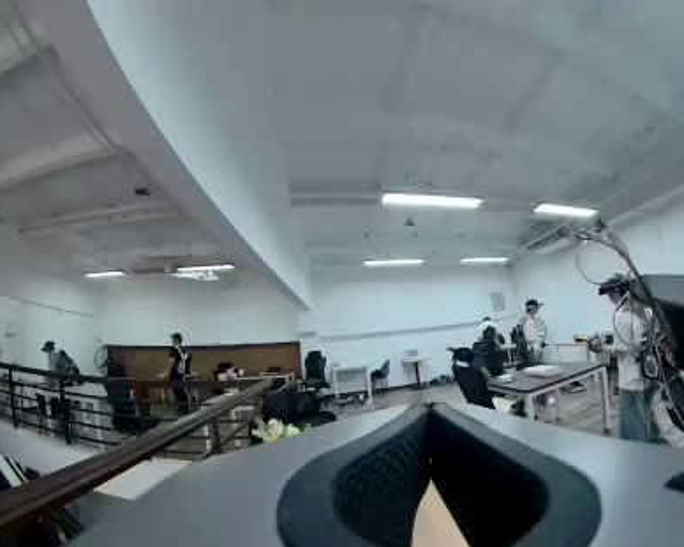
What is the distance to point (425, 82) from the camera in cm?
229.9

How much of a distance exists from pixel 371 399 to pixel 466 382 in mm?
3816

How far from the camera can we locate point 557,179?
3.406m

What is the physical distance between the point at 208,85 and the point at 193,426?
1755 millimetres

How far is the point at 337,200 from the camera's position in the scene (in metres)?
4.048

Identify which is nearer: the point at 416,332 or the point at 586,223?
the point at 586,223

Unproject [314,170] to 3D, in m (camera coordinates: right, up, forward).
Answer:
(-0.418, 1.430, 3.668)

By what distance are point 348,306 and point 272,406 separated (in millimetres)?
4823

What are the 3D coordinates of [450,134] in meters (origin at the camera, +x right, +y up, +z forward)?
(1.268, 1.760, 2.890)

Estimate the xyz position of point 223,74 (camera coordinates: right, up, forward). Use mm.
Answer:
(-801, 1197, 1441)

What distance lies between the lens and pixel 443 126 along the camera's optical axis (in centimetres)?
277.9

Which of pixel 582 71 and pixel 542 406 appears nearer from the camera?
pixel 582 71

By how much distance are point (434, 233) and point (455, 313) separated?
7.199 ft

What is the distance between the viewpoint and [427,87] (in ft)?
7.730

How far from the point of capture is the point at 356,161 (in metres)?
3.479

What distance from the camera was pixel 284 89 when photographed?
2.482 m

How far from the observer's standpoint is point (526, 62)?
5.957 feet

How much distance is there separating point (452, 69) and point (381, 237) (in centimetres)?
381.4

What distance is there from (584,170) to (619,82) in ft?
6.112

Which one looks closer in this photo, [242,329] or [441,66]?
[441,66]

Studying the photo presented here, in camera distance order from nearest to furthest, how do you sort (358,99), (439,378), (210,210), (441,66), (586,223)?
(210,210) < (441,66) < (358,99) < (586,223) < (439,378)

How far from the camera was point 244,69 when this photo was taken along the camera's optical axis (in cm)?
172.9

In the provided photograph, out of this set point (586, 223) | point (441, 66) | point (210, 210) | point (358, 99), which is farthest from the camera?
point (586, 223)
